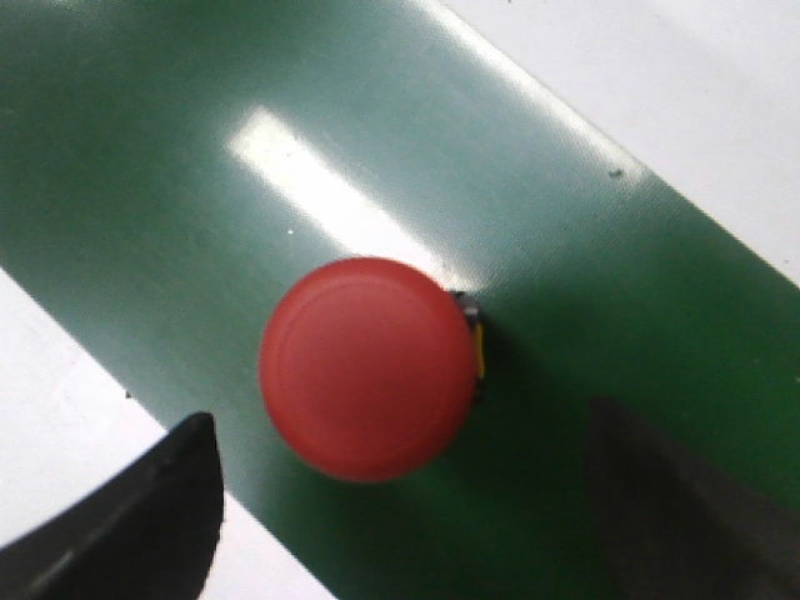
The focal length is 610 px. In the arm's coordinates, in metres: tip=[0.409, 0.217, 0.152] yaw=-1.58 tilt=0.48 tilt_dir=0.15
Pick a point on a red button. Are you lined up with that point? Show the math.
Red button: at (368, 363)
Where the gripper would land: (411, 454)
Error right in the picture: about -0.004 m
Error up in the picture: about 0.017 m
Picture right, in the arm's axes = (cos(yaw), sin(yaw)) = (cos(-1.58), sin(-1.58)) = (-0.009, -1.000)
Picture up, in the arm's axes = (-sin(yaw), cos(yaw)) = (1.000, -0.009)
Move = error right * picture right + error up * picture up = -0.004 * (-0.009, -1.000) + 0.017 * (1.000, -0.009) = (0.017, 0.004) m
New position = tip + move = (0.409, 0.217) + (0.017, 0.004) = (0.426, 0.221) m
Length of the move = sqrt(0.017^2 + 0.004^2) = 0.017 m
Lined up (within 0.02 m)? 0.017 < 0.02, so yes
